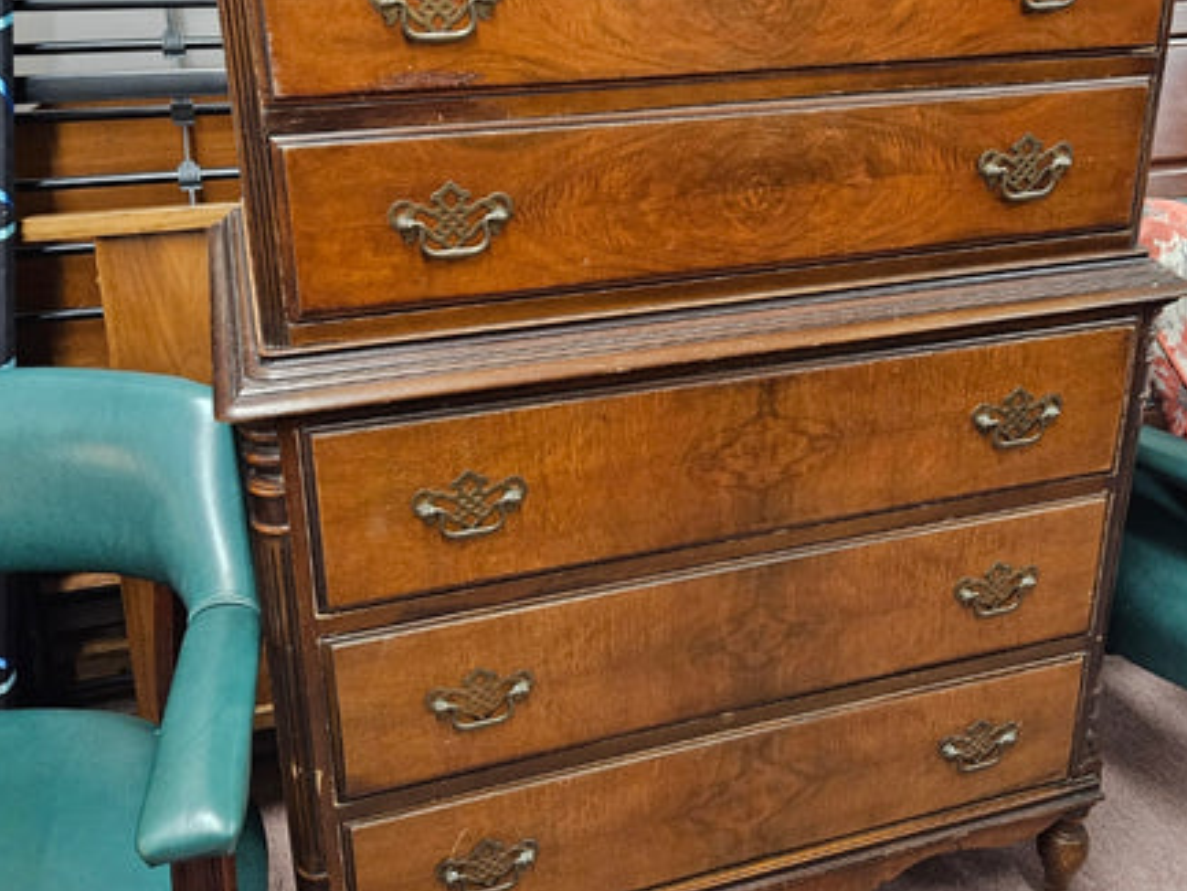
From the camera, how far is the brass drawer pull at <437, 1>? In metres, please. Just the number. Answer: 1.190
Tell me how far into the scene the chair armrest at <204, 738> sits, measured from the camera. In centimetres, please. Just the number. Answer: 112.4
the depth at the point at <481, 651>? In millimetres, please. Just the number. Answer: 1394
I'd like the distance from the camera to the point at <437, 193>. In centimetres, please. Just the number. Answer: 124.7
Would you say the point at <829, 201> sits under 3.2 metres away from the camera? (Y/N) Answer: Y
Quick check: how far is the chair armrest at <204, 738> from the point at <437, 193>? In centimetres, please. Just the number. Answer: 46.5
